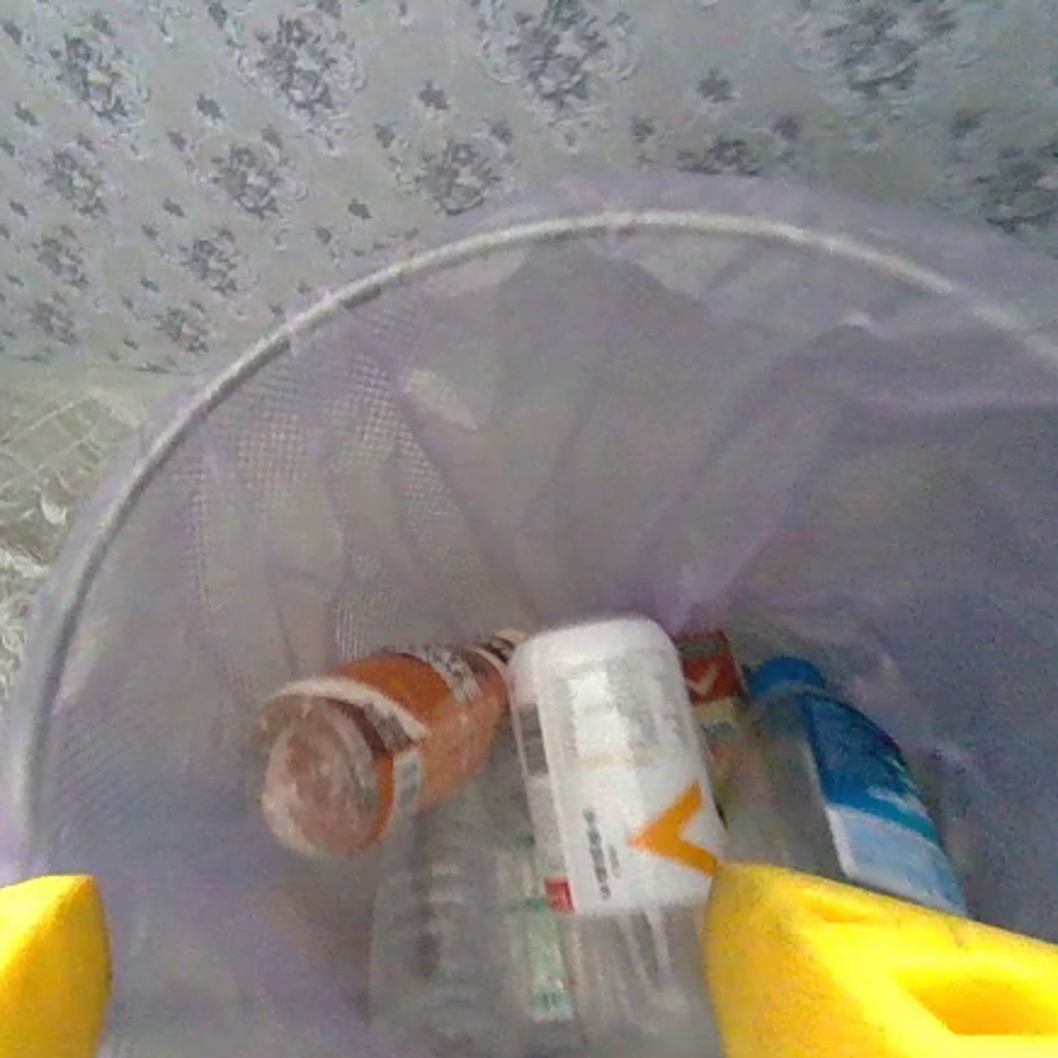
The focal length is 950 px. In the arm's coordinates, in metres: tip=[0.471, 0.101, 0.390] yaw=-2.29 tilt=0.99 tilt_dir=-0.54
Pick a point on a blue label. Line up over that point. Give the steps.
Blue label: pixel (855, 787)
Spot straight below the gripper: (639, 1048)
Offset right in the image: about 0.083 m
Offset up in the image: about 0.069 m
Image right, in the arm's axes = (cos(yaw), sin(yaw)) = (cos(-2.29), sin(-2.29)) = (-0.659, -0.752)
Image up, in the arm's axes = (-sin(yaw), cos(yaw)) = (0.752, -0.659)
Move = offset right * image right + offset up * image up = 0.083 * (-0.659, -0.752) + 0.069 * (0.752, -0.659) = (-0.003, -0.108) m
Target = tip + move = (0.471, 0.101) + (-0.003, -0.108) = (0.468, -0.007) m
Distance to move = sqrt((-0.003)^2 + (-0.108)^2) = 0.108 m
Lined up before the move (within 0.02 m)? 0.108 >= 0.02, so no
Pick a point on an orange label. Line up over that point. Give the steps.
Orange label: pixel (379, 738)
Spot straight below the gripper: (639, 1048)
Offset right in the image: about -0.058 m
Offset up in the image: about 0.084 m
Image right, in the arm's axes = (cos(yaw), sin(yaw)) = (cos(-2.29), sin(-2.29)) = (-0.659, -0.752)
Image up, in the arm's axes = (-sin(yaw), cos(yaw)) = (0.752, -0.659)
Move = offset right * image right + offset up * image up = -0.058 * (-0.659, -0.752) + 0.084 * (0.752, -0.659) = (0.101, -0.012) m
Target = tip + move = (0.471, 0.101) + (0.101, -0.012) = (0.572, 0.089) m
Distance to move = sqrt(0.101^2 + (-0.012)^2) = 0.102 m
Lined up before the move (within 0.02 m)? 0.102 >= 0.02, so no
